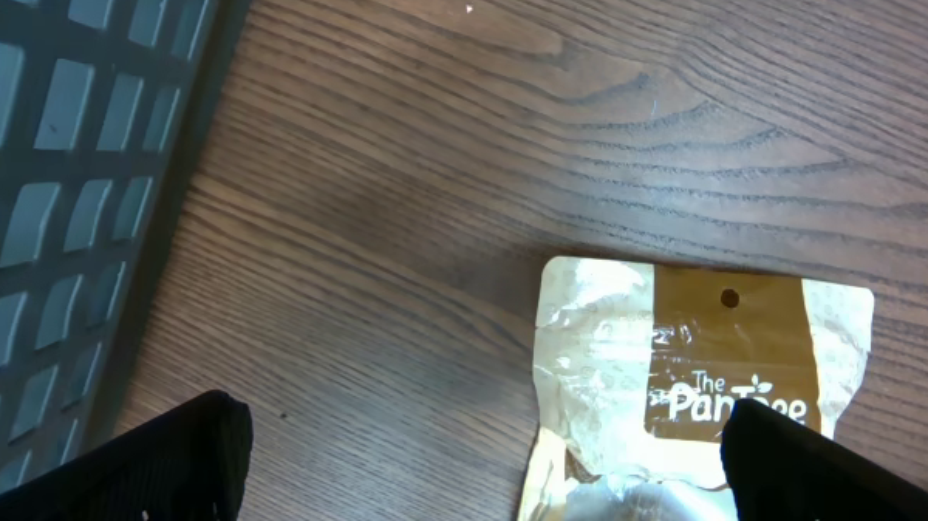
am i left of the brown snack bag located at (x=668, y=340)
yes
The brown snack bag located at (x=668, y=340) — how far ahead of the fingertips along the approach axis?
approximately 8.3 centimeters
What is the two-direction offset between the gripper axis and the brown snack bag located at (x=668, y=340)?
7.2 centimeters right / 4.3 centimeters down
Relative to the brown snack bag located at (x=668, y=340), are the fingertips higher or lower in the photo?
lower
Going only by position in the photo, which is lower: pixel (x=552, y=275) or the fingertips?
the fingertips
